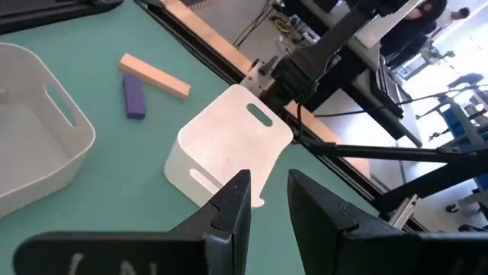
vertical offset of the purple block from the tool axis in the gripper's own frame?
Up by 0.7cm.
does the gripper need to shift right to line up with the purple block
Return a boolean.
False
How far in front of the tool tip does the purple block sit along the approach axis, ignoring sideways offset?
29.2cm.
